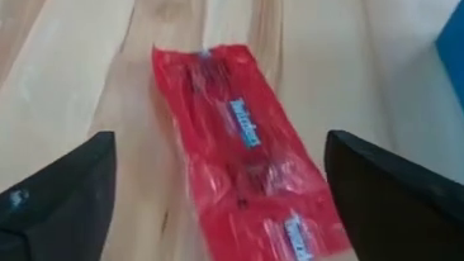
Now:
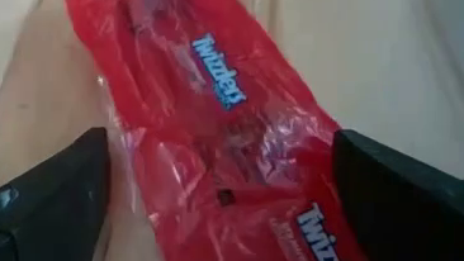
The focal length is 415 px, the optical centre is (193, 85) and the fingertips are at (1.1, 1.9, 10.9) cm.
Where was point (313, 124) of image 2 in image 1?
[302, 166]
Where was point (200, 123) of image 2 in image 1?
[231, 156]
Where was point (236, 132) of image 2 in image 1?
[252, 164]
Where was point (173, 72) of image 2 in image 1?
[216, 120]
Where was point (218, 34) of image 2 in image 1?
[247, 98]
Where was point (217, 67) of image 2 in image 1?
[244, 121]
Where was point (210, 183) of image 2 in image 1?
[234, 194]
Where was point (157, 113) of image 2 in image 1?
[205, 145]
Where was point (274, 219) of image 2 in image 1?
[271, 221]
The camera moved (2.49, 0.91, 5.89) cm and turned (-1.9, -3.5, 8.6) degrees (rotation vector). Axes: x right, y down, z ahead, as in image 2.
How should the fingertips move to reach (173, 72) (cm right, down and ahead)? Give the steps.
In image 1: (216, 120)
Lens distortion: small
Corrected for the turn = (216, 120) rotated by (1.9, 3.5, -8.6) degrees = (245, 101)
Disparity in x = 245 - 173 = 72 px
Pixels from centre = 245 - 193 = 52 px
Depth = (focal length × move right - pixels from centre × move ahead) / disparity = (415 × 2.49 - 52 × 5.89) / 72 = (1033.35 - 306.28) / 72 = 727.07 / 72 = 10.1 cm
Right of the camera = (x - centre x) × depth / focal length = (173 - 193) × 10.1 / 415 = -0.5 cm
Down from the camera = (y - centre y) × depth / focal length = (72 - 85) × 10.1 / 415 = -0.3 cm
From the fingertips = (right, down, depth) - fingertips = (-0.5, -0.3, 10.1) - (1.1, 1.9, 10.9) = (-1.6, -2.2, -0.8) cm
Is that point where the fingertips would close? no
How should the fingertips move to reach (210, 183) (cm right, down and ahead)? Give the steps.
In image 1: (234, 194)
Lens distortion: small
Corrected for the turn = (234, 194) rotated by (1.9, 3.5, -8.6) degrees = (274, 171)
Disparity in x = 274 - 210 = 64 px
Pixels from centre = 274 - 193 = 81 px
Depth = (focal length × move right - pixels from centre × move ahead) / disparity = (415 × 2.49 - 81 × 5.89) / 64 = (1033.35 - 477.09) / 64 = 556.26 / 64 = 8.7 cm
Right of the camera = (x - centre x) × depth / focal length = (210 - 193) × 8.7 / 415 = 0.4 cm
Down from the camera = (y - centre y) × depth / focal length = (183 - 85) × 8.7 / 415 = 2.1 cm
From the fingertips = (right, down, depth) - fingertips = (0.4, 2.1, 8.7) - (1.1, 1.9, 10.9) = (-0.7, 0.2, -2.2) cm
Is that point where the fingertips would close? yes
